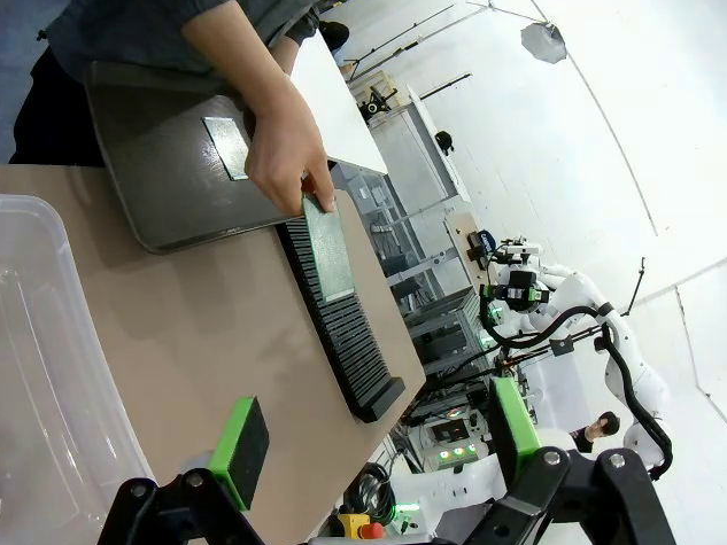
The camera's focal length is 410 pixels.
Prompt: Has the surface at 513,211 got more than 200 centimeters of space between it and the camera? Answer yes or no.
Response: yes

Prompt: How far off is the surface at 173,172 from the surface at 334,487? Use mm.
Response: 558

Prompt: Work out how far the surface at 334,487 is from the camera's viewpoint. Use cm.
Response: 63.2

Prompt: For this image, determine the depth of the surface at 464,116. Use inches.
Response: 170.5

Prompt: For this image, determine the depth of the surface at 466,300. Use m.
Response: 2.696

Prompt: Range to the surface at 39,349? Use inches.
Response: 12.4

